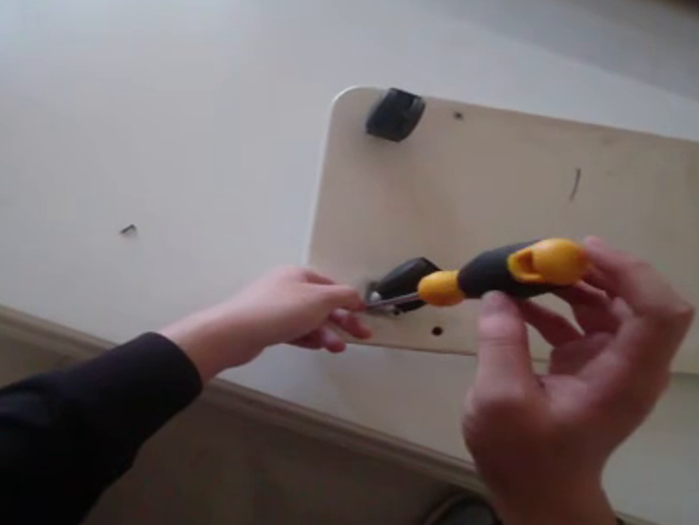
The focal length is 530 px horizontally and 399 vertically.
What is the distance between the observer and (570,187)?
485 millimetres

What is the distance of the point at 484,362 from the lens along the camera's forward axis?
22.3 cm

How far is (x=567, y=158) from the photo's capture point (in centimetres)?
49.2

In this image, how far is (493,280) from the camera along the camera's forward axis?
0.245 meters

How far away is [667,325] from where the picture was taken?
0.625ft

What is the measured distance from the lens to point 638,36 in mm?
1415

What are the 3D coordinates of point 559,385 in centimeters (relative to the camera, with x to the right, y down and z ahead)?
(8.1, 6.3, 21.6)

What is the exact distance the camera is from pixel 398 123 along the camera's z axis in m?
0.411

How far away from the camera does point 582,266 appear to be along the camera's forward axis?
8.56 inches

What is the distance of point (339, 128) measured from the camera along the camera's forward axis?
1.455ft
